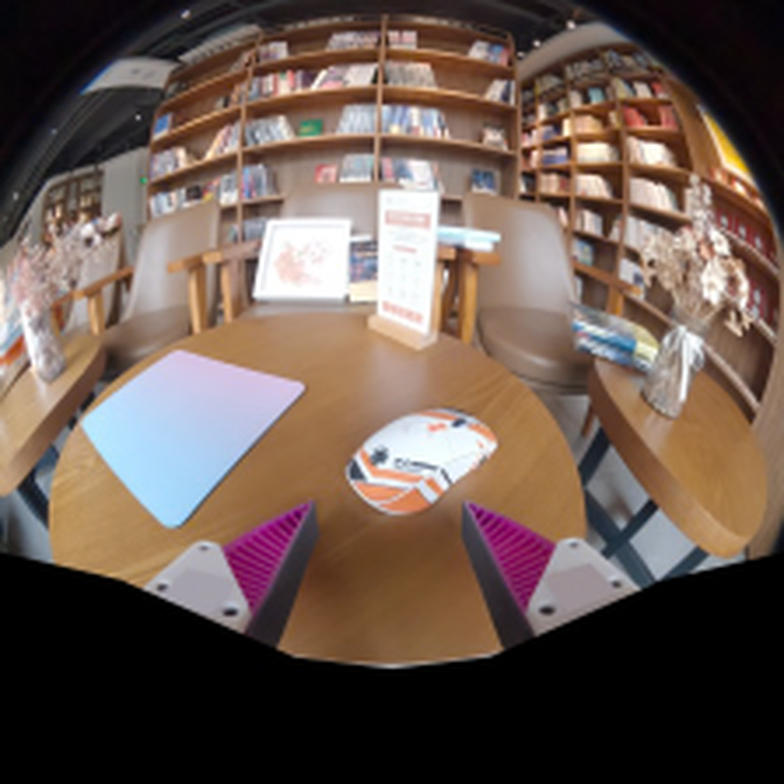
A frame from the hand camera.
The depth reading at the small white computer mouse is 8 inches.
